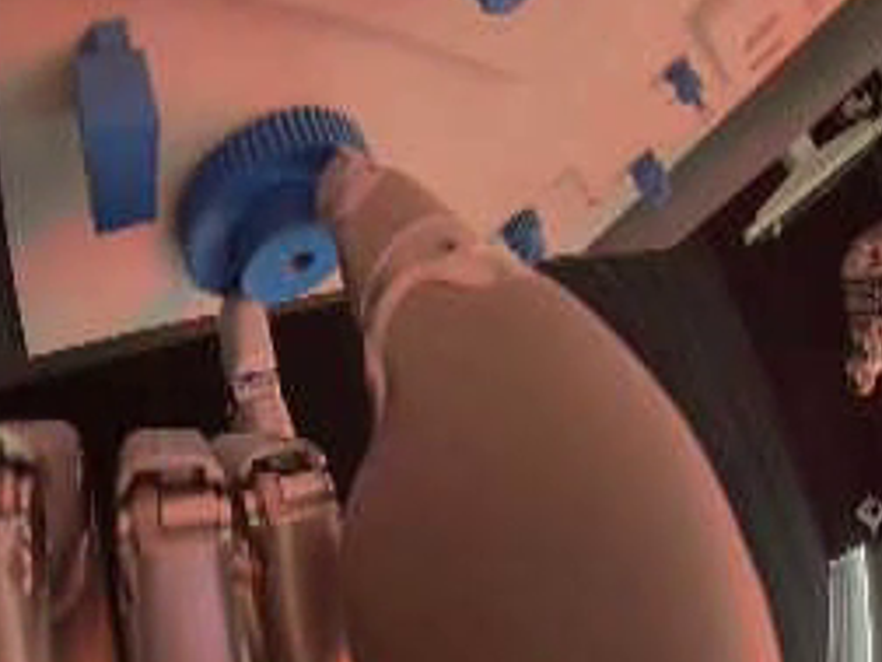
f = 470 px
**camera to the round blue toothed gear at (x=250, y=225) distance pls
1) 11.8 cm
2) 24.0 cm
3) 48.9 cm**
1)

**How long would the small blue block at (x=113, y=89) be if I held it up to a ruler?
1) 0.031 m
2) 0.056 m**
1)

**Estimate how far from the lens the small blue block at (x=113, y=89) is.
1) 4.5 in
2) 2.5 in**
2)

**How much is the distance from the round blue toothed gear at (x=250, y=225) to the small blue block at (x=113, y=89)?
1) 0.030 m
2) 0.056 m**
2)

